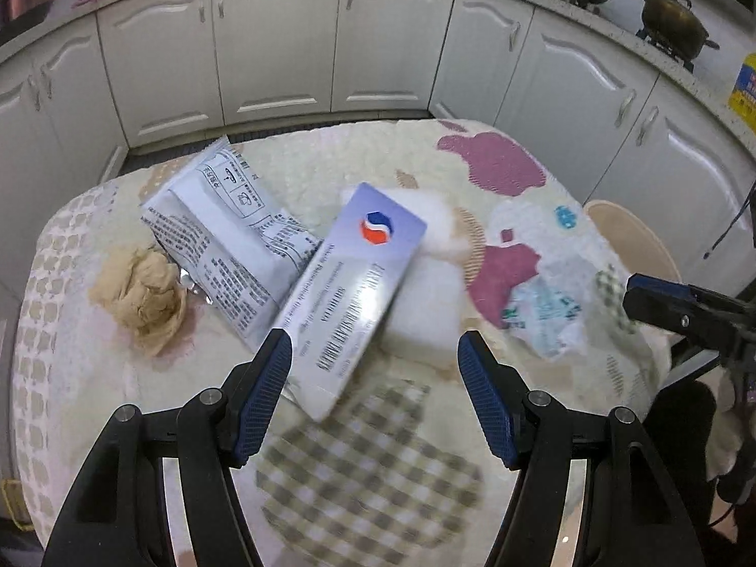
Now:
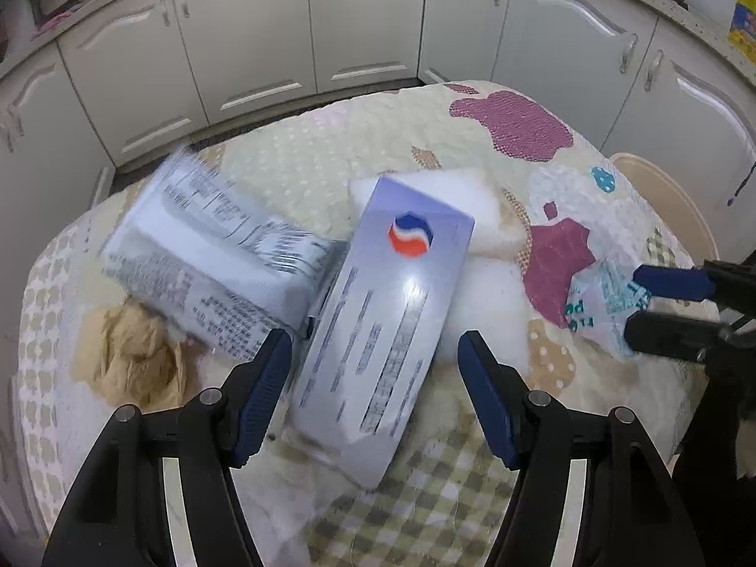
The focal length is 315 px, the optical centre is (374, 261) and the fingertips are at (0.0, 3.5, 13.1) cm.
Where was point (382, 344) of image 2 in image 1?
[343, 303]
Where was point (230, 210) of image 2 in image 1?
[250, 198]
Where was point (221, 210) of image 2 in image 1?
[244, 196]
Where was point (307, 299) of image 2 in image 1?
[290, 278]
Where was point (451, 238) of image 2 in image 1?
[405, 235]
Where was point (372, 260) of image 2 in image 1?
[344, 241]
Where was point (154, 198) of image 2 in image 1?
[193, 174]
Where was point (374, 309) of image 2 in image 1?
[341, 276]
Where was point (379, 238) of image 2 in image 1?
[352, 226]
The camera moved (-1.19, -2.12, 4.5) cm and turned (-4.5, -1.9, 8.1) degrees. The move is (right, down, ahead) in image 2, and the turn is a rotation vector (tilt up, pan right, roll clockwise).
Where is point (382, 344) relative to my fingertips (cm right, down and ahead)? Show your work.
In image 1: (343, 303)
Lens distortion: small
Without the rotation = (343, 303) rotated by (4.5, 1.9, -8.1) degrees = (358, 281)
Shift in y = 281 - 344 = -63 px
Pixels from centre = 281 - 261 = 20 px
Depth = (focal length * move down - pixels from centre * move ahead) / shift = (315 * (-2.12) - 20 * 4.5) / (-63) = (-667.8 - 90) / (-63) = -757.8 / (-63) = 12.0 cm
Right of the camera = (x - centre x) * depth / focal length = (382 - 374) * 12.0 / 315 = 0.3 cm
Down from the camera = (y - centre y) * depth / focal length = (344 - 261) * 12.0 / 315 = 3.2 cm
From the fingertips = (right, down, depth) - fingertips = (0.3, 3.2, 12.0) - (0.0, 3.5, 13.1) = (0.3, -0.3, -1.1) cm
Between the fingers? yes
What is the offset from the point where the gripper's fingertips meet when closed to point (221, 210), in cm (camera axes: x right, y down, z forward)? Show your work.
In image 1: (244, 196)
Lens distortion: too large to triangulate
Depth ~ 12.7 cm
Right of the camera ~ -6.8 cm
Down from the camera ~ -2.3 cm
From the fingertips = (right, down, depth) - fingertips = (-6.8, -2.3, 12.7) - (0.0, 3.5, 13.1) = (-6.8, -5.8, -0.4) cm
Between the fingers? no
